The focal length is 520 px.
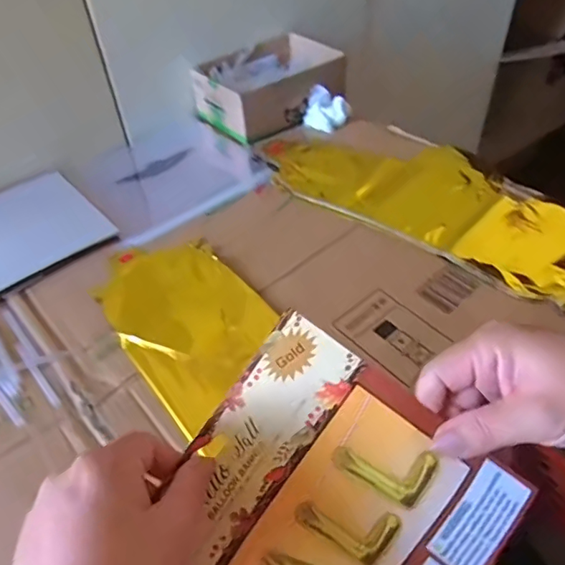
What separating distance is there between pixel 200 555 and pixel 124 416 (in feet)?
0.562

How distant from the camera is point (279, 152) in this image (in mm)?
678

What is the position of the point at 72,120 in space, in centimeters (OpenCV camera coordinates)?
(-29.0, -22.5, 71.7)

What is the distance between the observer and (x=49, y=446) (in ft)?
1.325

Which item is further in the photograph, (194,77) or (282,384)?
(194,77)

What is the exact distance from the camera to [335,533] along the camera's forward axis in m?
0.283

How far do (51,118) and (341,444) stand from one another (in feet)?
2.071

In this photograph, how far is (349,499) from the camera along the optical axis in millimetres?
283

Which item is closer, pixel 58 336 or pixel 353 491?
pixel 353 491

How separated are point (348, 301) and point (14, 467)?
30.9 cm

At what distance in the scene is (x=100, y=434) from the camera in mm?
415

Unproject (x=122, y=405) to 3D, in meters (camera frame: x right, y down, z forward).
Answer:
(-0.131, 0.101, 0.426)

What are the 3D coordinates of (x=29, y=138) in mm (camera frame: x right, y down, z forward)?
(-342, -195, 701)

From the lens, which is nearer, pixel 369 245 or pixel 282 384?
pixel 282 384

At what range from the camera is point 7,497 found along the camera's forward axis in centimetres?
37.5

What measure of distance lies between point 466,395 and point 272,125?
52.3 centimetres

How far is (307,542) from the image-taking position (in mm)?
284

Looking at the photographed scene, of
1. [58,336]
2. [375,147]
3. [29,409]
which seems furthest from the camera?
[375,147]

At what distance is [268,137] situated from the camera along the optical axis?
71.5 centimetres

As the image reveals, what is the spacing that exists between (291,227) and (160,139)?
12.02 inches

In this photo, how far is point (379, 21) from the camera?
1.323 metres

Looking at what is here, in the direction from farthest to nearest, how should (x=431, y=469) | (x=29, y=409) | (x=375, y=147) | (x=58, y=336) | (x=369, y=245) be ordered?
(x=375, y=147) → (x=369, y=245) → (x=58, y=336) → (x=29, y=409) → (x=431, y=469)

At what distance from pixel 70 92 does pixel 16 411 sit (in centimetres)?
46.8
